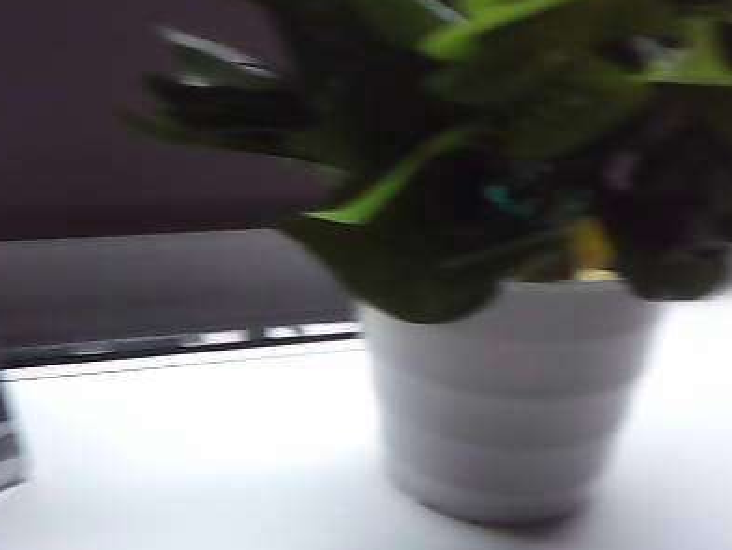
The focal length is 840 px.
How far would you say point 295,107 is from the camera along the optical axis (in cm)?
29.6

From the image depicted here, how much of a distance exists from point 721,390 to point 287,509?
30.2 centimetres

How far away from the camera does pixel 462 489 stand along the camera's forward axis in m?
0.393

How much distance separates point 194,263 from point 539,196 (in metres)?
0.447

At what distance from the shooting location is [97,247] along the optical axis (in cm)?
66.9

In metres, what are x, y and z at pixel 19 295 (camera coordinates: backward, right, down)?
(-0.670, -0.275, 0.016)

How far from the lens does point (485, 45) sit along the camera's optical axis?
24.1cm

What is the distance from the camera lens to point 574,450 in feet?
1.250

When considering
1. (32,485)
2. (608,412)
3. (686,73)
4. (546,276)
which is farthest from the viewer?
(32,485)

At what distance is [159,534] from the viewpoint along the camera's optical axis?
0.383 metres

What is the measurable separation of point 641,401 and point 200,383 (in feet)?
0.907

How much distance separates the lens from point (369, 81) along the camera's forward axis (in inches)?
10.79

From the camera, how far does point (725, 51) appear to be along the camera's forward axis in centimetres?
23.7

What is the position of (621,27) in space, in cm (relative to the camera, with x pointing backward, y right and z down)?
(-22.5, 6.5, -6.3)

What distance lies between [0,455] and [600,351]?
0.957 ft

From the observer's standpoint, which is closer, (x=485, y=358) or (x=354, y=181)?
(x=354, y=181)

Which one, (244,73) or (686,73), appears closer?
(686,73)

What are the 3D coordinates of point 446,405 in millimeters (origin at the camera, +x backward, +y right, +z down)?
(-375, 36, 58)

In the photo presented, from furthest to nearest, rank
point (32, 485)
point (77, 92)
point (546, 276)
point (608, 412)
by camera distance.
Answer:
point (77, 92)
point (32, 485)
point (608, 412)
point (546, 276)

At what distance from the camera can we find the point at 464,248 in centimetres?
27.3

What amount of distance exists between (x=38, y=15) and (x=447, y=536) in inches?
17.61

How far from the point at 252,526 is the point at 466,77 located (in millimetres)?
241
